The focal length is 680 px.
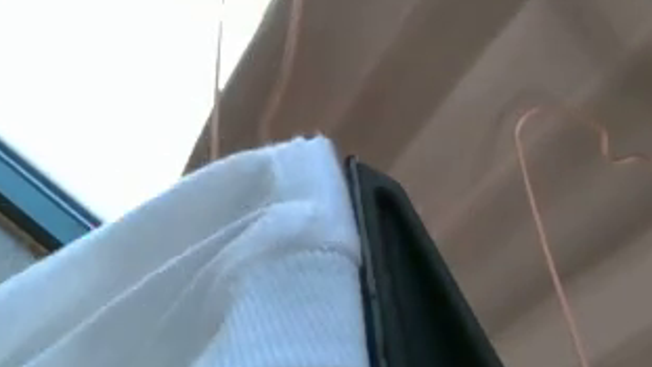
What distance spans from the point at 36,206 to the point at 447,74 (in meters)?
1.03

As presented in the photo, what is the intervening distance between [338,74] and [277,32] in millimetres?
70

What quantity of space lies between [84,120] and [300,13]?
75.8 centimetres

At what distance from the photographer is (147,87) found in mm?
1136

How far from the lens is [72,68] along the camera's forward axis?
47.00 inches

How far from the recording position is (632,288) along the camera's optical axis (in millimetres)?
622

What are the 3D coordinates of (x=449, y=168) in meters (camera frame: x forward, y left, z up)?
(0.646, -0.115, 0.013)

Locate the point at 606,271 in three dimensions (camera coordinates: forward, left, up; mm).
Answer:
(615, -249, -79)

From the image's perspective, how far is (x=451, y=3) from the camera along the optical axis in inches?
22.10

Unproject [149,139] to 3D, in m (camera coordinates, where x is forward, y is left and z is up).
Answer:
(1.206, 0.313, 0.077)

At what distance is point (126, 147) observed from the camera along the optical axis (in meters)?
1.25

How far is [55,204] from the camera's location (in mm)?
1362

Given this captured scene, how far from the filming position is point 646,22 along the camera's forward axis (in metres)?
0.50

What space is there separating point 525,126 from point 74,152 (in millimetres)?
987

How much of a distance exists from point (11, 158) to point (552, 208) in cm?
114.3

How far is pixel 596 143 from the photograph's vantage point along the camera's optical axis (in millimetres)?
567

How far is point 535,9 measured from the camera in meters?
0.53

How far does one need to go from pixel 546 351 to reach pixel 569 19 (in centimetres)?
35.6
